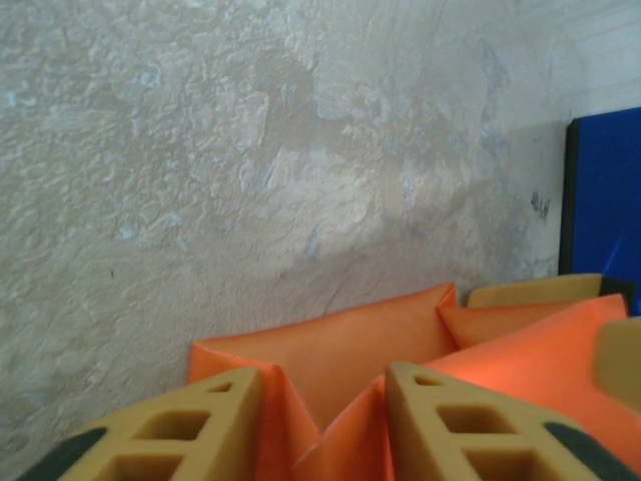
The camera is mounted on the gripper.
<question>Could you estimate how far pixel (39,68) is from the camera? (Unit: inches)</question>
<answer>3 inches</answer>
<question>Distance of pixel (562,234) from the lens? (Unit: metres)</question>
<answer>0.27 metres</answer>
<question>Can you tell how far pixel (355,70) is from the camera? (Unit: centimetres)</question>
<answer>14 centimetres</answer>
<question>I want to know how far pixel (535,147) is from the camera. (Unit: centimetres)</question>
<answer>24 centimetres</answer>
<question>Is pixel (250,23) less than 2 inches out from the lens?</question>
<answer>No</answer>
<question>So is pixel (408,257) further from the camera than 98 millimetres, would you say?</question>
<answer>Yes</answer>
